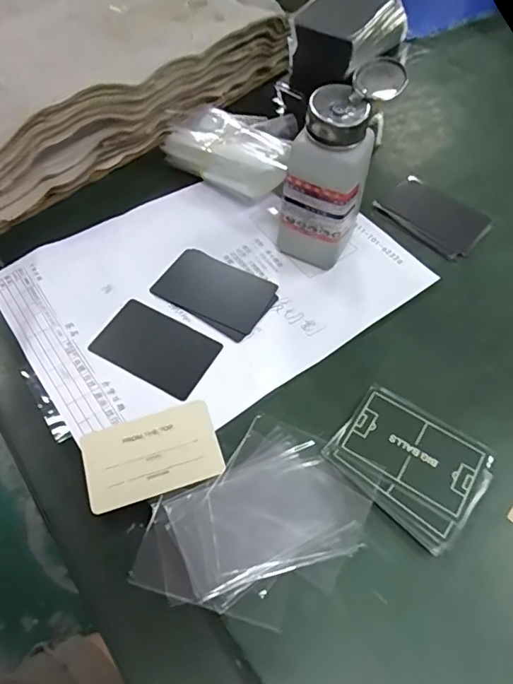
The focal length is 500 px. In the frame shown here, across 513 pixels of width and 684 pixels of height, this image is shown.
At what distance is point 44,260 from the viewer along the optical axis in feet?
1.35

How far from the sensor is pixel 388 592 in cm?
28.4

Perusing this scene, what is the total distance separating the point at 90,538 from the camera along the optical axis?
1.017 feet

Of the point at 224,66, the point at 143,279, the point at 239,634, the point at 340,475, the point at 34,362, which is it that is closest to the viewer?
the point at 239,634

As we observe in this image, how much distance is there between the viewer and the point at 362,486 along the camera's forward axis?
0.31 m

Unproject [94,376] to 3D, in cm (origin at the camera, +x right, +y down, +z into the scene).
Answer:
(-11.4, 2.5, 35.4)

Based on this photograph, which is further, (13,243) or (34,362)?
(13,243)

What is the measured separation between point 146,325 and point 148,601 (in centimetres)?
18.7

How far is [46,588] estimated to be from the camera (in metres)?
1.04

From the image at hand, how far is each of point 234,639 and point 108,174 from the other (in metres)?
0.40

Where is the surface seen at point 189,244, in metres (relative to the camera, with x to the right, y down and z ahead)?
(-0.057, -0.082, 0.427)

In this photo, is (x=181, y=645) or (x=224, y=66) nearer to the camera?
(x=181, y=645)

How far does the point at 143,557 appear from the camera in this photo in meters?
0.29

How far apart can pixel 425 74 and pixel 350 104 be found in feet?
1.03

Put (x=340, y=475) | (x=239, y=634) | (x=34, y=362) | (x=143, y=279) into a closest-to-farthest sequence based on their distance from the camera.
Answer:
(x=239, y=634), (x=340, y=475), (x=34, y=362), (x=143, y=279)

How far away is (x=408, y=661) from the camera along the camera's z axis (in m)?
0.27

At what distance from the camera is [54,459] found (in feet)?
1.07

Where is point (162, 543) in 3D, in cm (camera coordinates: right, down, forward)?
(-5.6, 11.9, 29.7)

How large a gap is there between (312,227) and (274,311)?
0.231 ft

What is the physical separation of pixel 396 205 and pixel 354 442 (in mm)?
241

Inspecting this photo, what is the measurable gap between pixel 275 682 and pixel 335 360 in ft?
0.66

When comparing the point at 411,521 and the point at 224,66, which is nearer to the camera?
the point at 411,521

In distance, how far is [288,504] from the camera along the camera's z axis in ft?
1.01
